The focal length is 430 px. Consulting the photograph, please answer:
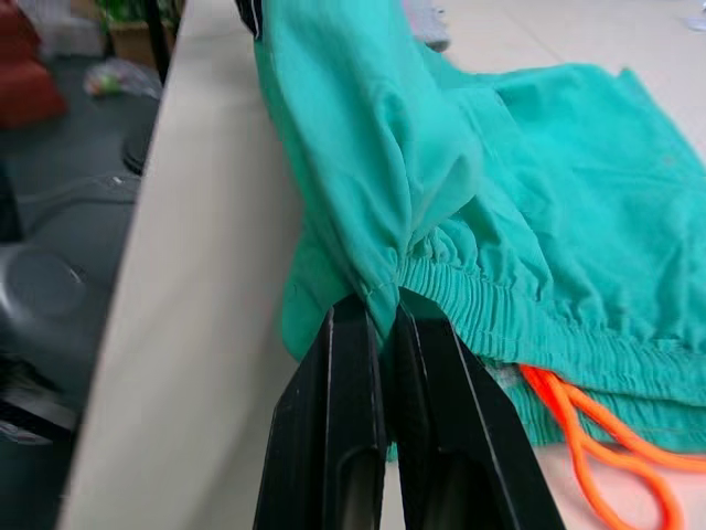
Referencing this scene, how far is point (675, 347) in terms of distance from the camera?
0.461 ft

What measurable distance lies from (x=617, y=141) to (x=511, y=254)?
0.577 ft

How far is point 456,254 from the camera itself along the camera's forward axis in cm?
12.8

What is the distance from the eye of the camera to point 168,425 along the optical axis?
16.1 cm

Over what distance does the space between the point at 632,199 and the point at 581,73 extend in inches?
4.75

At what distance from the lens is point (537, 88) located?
258mm

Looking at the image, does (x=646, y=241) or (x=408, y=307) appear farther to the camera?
(x=646, y=241)

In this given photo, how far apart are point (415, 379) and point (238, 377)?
0.13 meters

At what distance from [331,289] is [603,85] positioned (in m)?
0.28

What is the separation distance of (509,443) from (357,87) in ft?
0.27

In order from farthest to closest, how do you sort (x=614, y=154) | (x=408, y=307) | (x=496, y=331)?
1. (x=614, y=154)
2. (x=496, y=331)
3. (x=408, y=307)

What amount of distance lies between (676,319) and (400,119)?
0.392 feet

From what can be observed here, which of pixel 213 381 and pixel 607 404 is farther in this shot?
pixel 213 381

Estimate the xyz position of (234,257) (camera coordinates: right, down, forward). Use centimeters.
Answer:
(-5.9, -0.2, 21.5)

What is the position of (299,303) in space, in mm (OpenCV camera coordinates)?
(-14, 11, 112)

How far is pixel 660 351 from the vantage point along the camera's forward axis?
0.14 metres

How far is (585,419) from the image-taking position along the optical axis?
0.12 meters

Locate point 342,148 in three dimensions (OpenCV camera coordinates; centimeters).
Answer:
(-0.2, -2.5, 9.8)

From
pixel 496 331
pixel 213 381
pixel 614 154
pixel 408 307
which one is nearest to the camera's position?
pixel 408 307

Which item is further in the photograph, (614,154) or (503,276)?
(614,154)

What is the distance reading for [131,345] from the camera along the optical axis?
18.2 centimetres

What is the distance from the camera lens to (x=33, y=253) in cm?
34.8

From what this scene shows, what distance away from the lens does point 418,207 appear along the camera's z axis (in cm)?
10.1
